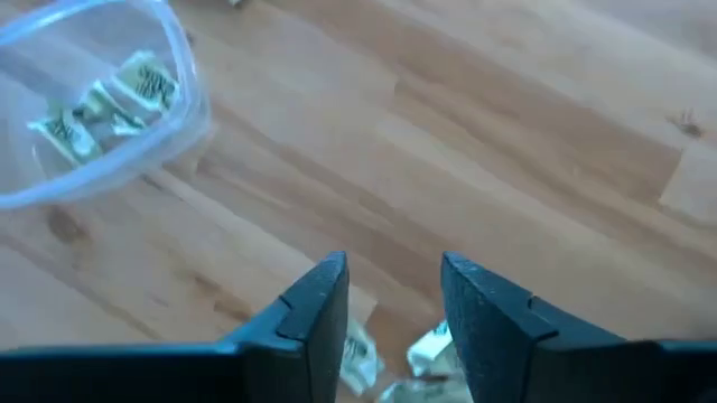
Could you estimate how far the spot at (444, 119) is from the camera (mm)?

Looks like 226mm.

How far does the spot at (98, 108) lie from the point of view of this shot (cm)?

About 24.5cm from the camera.

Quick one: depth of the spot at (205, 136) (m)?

Approximately 0.238m.

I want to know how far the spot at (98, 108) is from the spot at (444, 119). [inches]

Somewhere around 9.1in.

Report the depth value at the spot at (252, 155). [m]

Looks like 0.234m.

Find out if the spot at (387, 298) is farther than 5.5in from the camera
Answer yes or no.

yes

